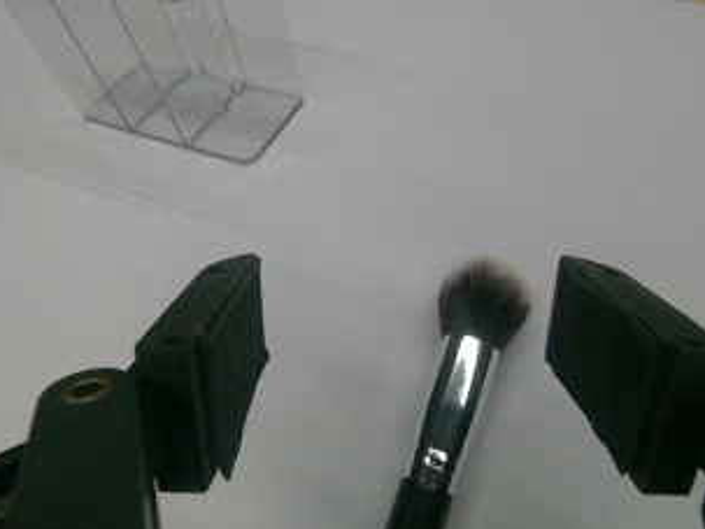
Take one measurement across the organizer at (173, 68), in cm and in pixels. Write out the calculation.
True size ≈ 13.2 cm
Opposite edges: (59, 81), (296, 81)
Apparent size = 296 − 59 = 237 px
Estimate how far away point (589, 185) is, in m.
0.232
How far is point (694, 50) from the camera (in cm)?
27.8
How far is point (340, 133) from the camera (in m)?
0.268
